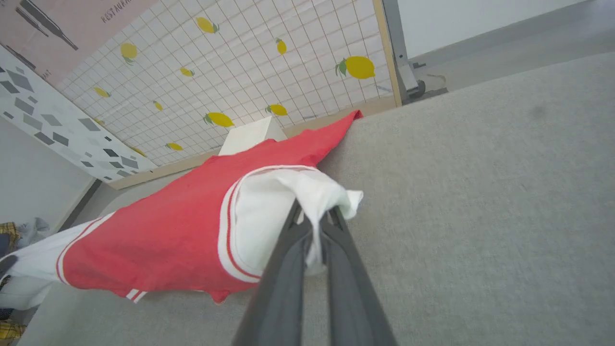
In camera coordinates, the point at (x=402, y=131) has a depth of 29.7 cm.
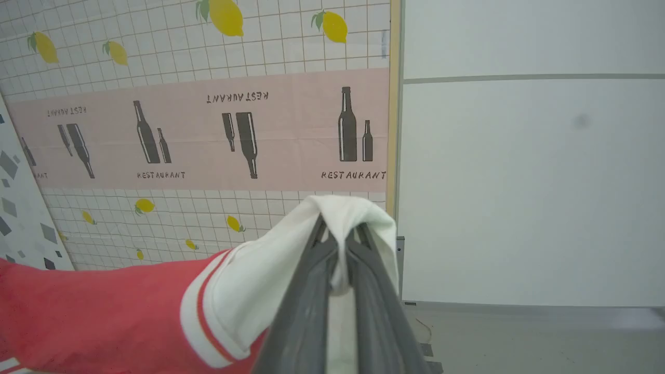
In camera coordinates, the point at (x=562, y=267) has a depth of 89.0 cm.
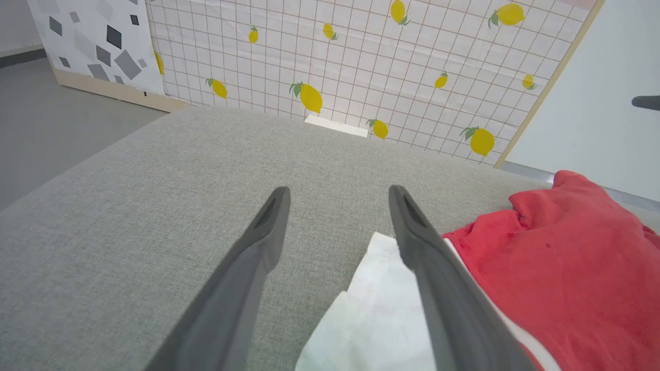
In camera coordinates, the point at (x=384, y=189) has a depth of 26.3 cm.
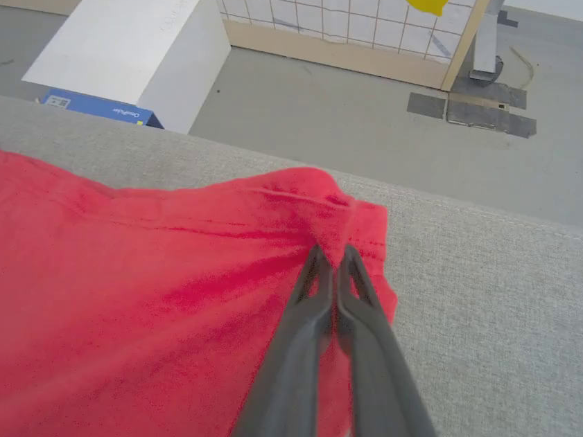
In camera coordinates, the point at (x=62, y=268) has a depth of 20.3 cm.
